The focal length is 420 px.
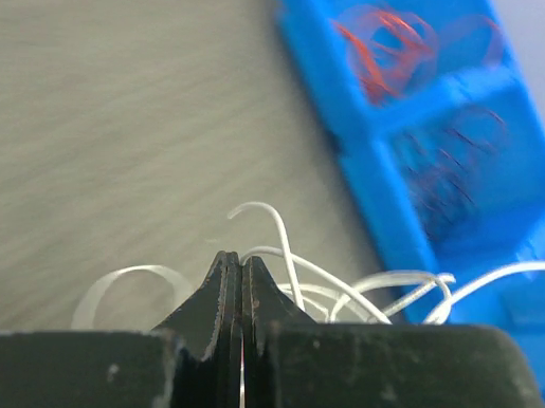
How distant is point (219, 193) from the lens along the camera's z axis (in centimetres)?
30.5

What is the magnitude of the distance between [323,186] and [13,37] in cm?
25.9

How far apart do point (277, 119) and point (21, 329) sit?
0.25 metres

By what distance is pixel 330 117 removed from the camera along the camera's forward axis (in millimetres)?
384

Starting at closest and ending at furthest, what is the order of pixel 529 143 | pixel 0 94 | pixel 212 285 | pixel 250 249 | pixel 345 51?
pixel 212 285, pixel 0 94, pixel 250 249, pixel 345 51, pixel 529 143

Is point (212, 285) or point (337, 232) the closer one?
point (212, 285)

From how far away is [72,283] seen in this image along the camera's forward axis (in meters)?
0.22

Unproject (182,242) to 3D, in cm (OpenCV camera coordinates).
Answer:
(-6.0, 2.6, 27.5)

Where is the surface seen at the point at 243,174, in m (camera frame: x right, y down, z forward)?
(-0.023, -0.023, 0.325)

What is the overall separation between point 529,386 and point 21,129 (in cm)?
26.0

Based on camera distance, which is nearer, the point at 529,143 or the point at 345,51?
the point at 345,51

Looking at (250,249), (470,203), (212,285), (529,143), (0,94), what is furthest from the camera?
(470,203)

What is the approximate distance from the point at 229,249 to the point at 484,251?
23.6cm

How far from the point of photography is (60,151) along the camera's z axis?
239 millimetres

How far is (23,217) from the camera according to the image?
217 millimetres

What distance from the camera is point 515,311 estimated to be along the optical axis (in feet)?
1.76

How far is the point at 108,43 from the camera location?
10.97 inches

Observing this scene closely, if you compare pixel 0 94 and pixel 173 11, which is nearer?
pixel 0 94

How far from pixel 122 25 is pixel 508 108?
0.42 metres

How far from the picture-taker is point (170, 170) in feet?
0.93

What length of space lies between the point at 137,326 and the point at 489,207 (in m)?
0.45

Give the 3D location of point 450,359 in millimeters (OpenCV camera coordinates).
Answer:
(14, 13, 34)

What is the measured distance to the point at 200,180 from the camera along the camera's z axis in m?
0.30
